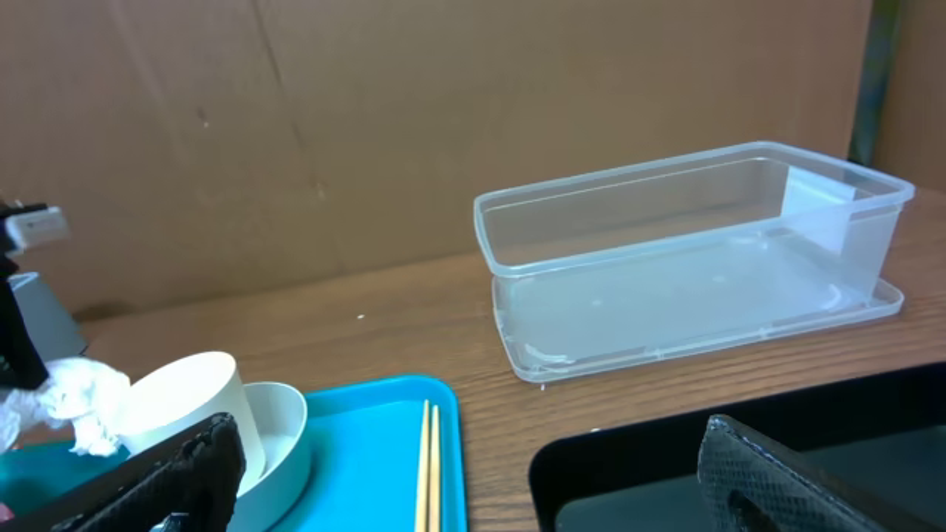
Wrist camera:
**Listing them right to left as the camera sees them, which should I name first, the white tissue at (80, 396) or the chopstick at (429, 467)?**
The chopstick.

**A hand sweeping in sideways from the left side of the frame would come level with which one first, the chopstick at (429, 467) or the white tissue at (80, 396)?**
The white tissue.

